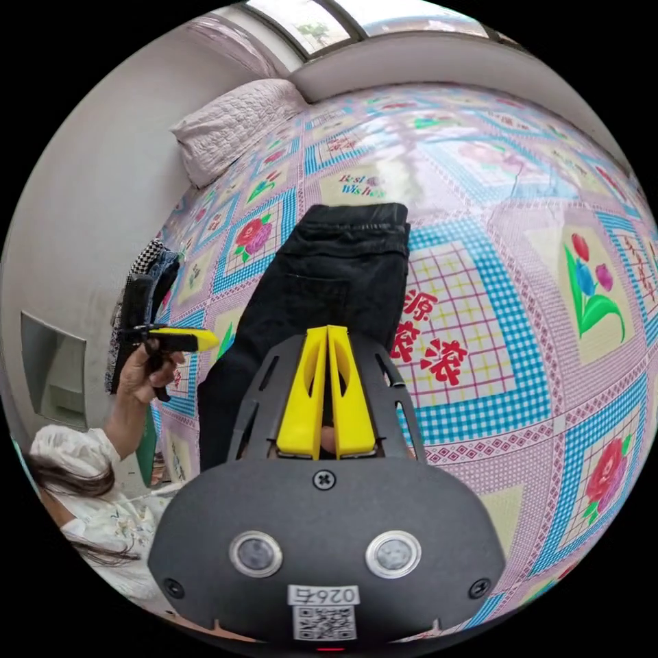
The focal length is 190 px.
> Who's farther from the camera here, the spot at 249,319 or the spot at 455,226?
The spot at 249,319.
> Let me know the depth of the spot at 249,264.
28.0 centimeters.
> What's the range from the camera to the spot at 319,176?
27.0 centimeters.
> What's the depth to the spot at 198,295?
35.1 centimeters.
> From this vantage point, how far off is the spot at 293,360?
9.4 centimeters.
